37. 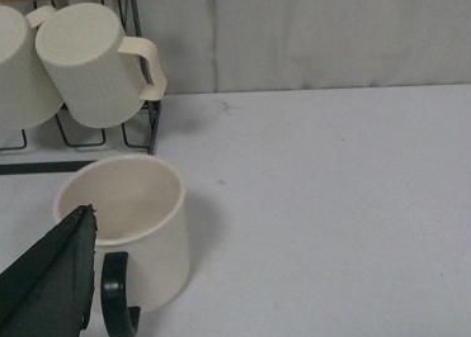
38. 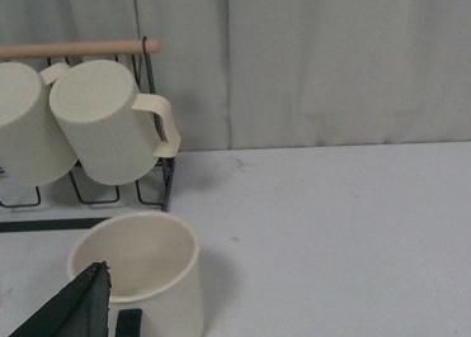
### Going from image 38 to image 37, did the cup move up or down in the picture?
up

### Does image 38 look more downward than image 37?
no

